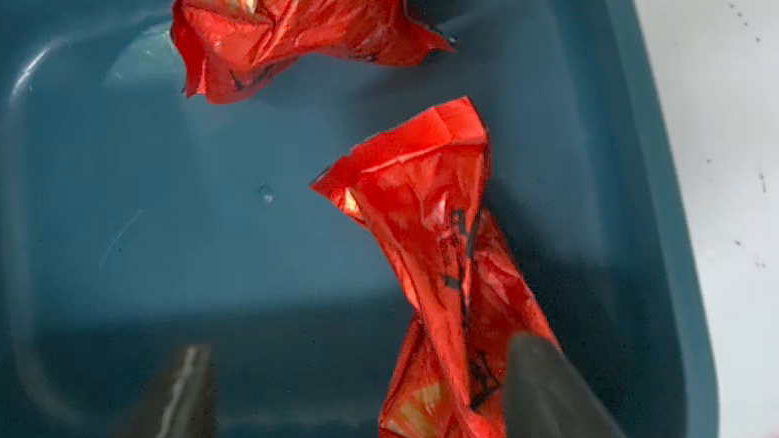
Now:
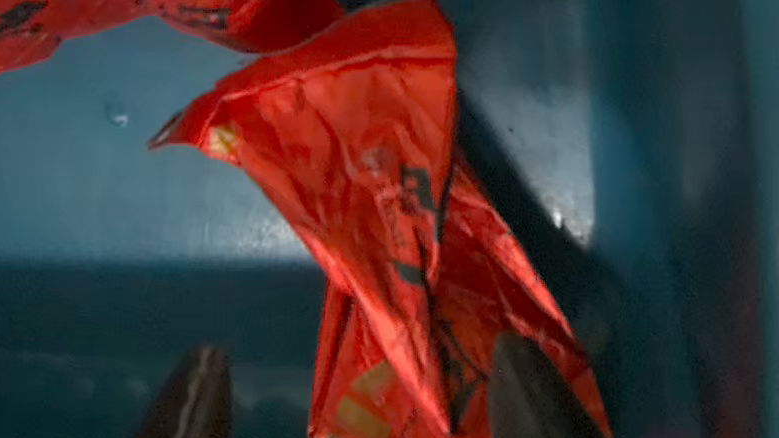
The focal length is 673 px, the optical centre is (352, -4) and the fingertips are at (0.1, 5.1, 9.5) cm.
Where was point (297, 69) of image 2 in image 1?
[393, 153]
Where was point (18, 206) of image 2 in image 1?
[188, 273]
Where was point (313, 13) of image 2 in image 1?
[425, 44]
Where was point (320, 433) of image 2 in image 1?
[387, 424]
